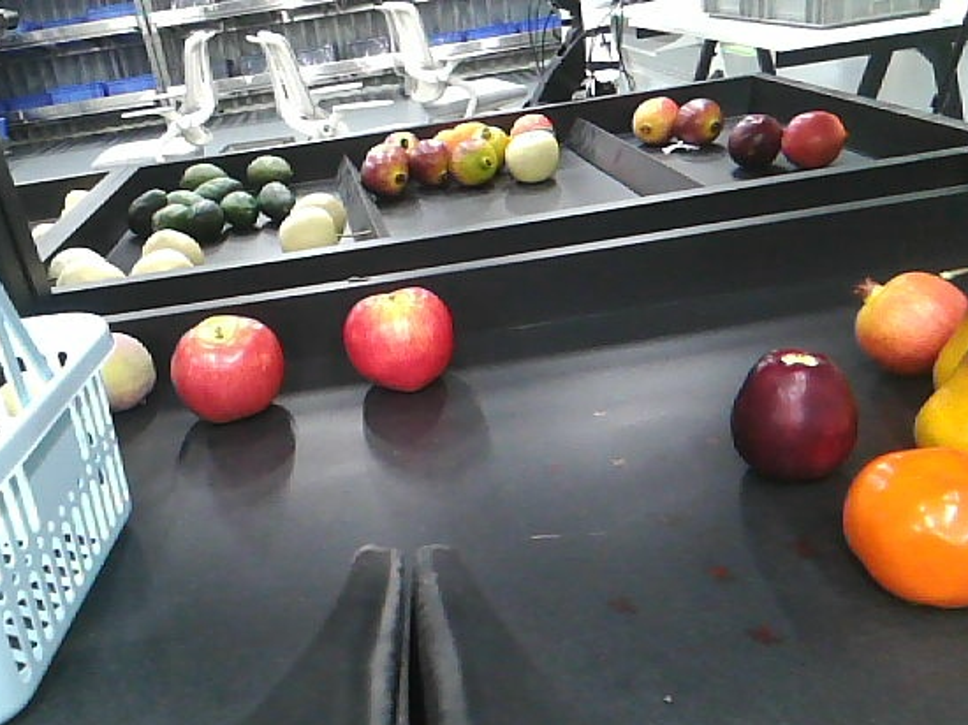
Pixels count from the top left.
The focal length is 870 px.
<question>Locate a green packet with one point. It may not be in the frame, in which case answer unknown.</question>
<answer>unknown</answer>
